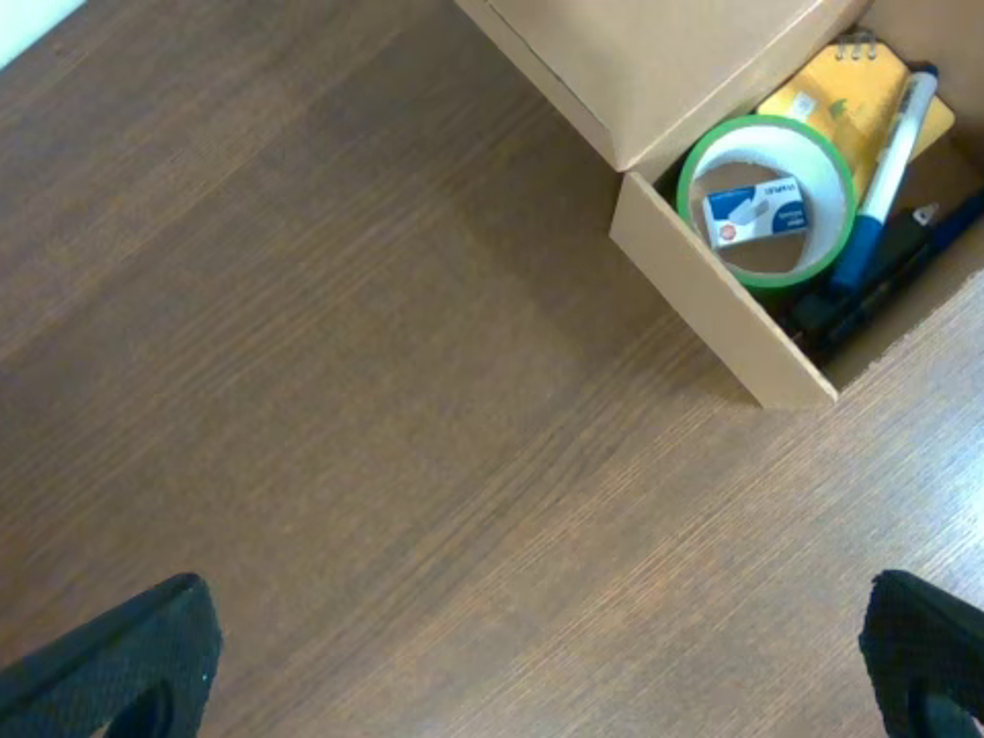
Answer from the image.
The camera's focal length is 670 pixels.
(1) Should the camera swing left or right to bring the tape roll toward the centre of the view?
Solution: right
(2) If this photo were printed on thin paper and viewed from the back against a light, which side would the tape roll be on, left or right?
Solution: left
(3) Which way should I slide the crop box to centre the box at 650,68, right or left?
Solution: right
